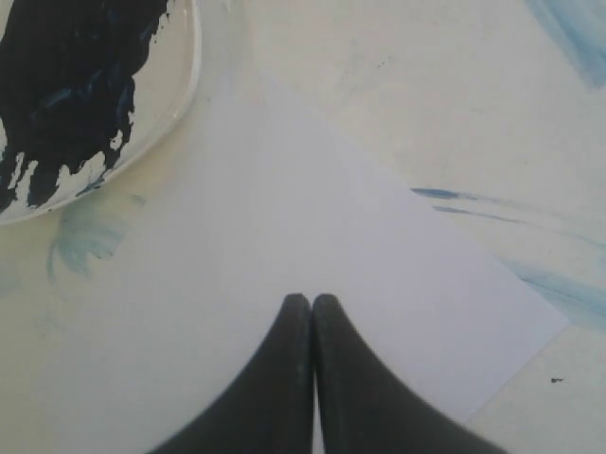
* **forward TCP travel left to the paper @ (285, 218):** 11.6 centimetres
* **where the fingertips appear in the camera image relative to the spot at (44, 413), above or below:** above
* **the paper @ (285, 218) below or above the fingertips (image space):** above
